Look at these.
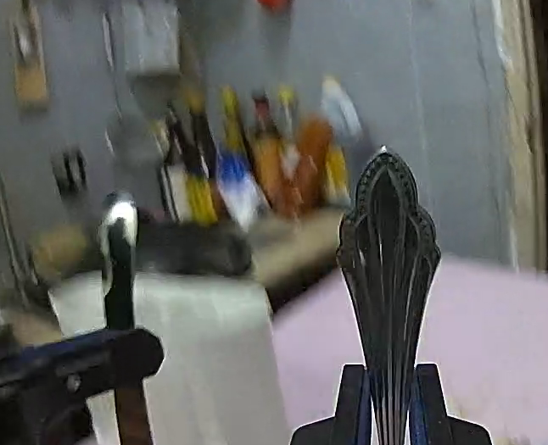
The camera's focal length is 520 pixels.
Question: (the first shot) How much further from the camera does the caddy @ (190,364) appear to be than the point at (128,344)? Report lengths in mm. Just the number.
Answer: 85

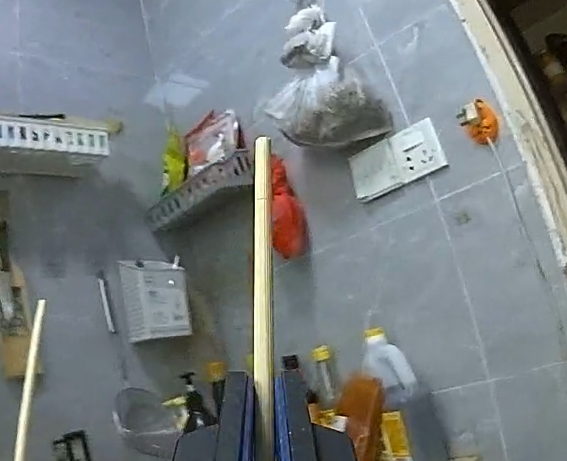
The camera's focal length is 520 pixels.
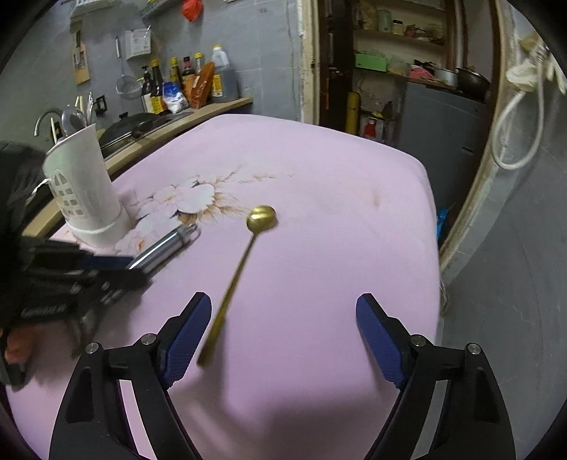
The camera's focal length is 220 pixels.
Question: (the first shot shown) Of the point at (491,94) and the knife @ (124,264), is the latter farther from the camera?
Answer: no

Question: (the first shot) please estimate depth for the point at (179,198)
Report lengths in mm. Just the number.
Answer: 1083

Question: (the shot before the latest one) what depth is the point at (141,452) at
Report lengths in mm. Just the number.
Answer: 891

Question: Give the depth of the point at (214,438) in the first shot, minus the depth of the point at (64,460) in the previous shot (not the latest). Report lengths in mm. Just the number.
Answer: -498

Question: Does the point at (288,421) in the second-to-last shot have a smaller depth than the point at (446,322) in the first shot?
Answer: yes

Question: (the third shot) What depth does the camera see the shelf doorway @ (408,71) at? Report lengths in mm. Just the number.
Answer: 1122

